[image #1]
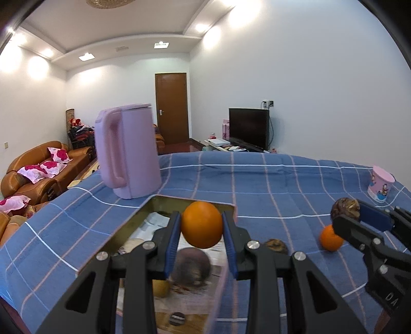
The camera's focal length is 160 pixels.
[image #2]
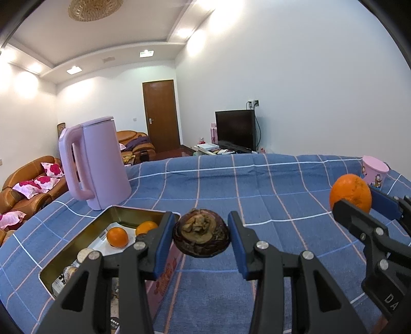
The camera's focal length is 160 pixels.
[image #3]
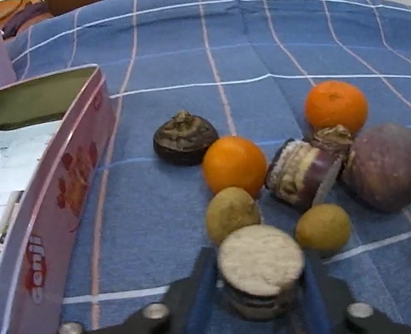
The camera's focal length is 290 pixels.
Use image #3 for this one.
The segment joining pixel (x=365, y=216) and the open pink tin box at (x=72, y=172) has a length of 16.7 cm.
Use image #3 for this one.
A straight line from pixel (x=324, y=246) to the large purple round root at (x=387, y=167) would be 4.9 cm long.
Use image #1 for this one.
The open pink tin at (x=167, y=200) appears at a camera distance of 26.7 cm.
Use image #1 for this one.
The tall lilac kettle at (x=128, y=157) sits 30.7 cm from the camera.
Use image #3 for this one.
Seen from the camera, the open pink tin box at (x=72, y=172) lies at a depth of 15.4 cm.
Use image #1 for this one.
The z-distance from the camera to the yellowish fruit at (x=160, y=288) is 13.2 cm.
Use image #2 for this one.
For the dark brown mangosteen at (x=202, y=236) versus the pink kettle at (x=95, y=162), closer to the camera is the dark brown mangosteen.
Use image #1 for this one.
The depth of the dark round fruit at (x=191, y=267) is 13.5 cm.
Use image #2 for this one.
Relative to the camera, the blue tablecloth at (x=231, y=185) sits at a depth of 36.1 cm.
